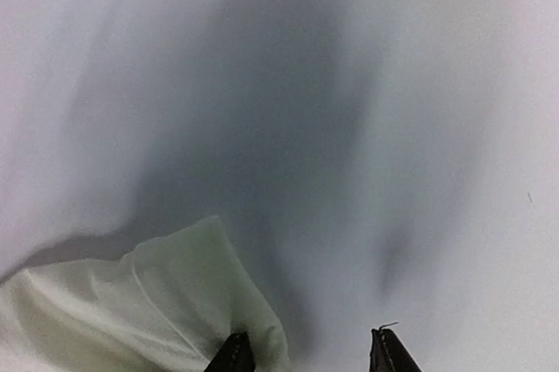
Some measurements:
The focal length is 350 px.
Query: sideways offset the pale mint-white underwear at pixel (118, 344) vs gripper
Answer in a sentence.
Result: Seen from the wrist camera, the pale mint-white underwear at pixel (118, 344) is offset from the fingertips by 5.8 cm left.
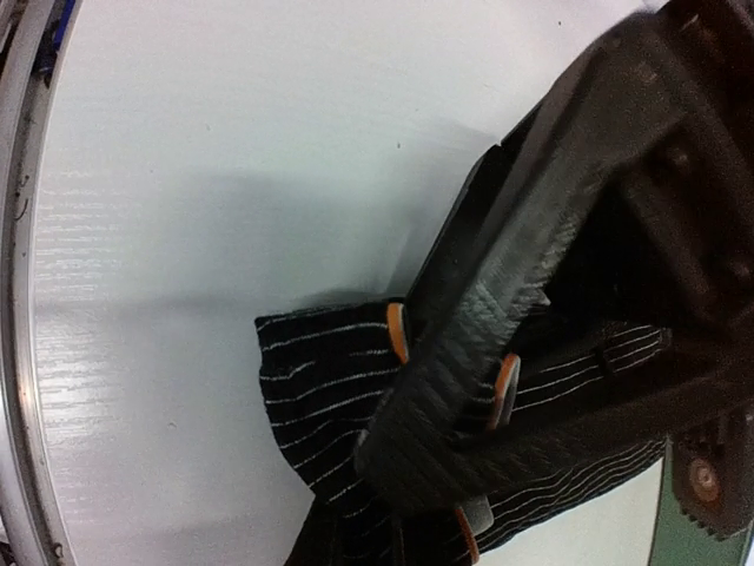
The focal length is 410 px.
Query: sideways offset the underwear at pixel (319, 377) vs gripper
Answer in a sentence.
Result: Seen from the wrist camera, the underwear at pixel (319, 377) is offset from the fingertips by 1.1 cm left.
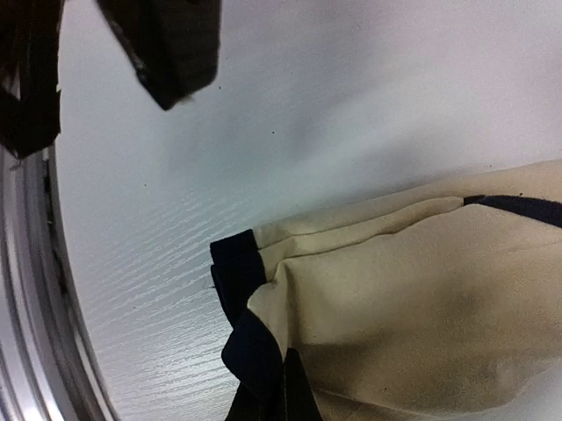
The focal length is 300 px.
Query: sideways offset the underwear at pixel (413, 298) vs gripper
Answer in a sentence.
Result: Seen from the wrist camera, the underwear at pixel (413, 298) is offset from the fingertips by 4.7 cm right.
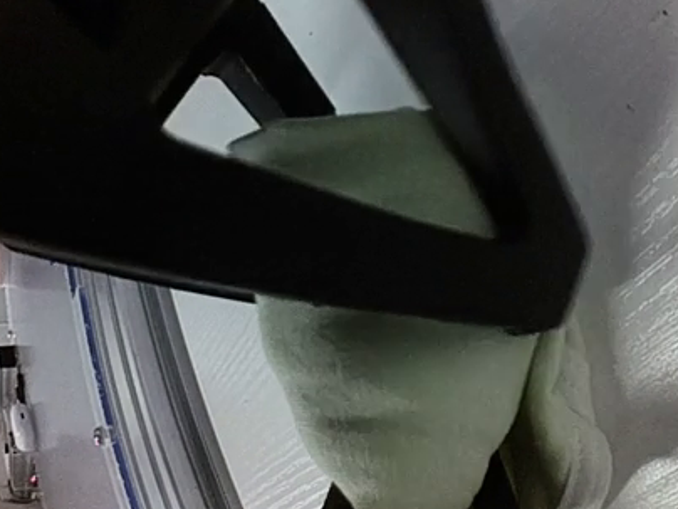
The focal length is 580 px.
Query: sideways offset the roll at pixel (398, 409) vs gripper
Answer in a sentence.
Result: Seen from the wrist camera, the roll at pixel (398, 409) is offset from the fingertips by 0.2 cm left.
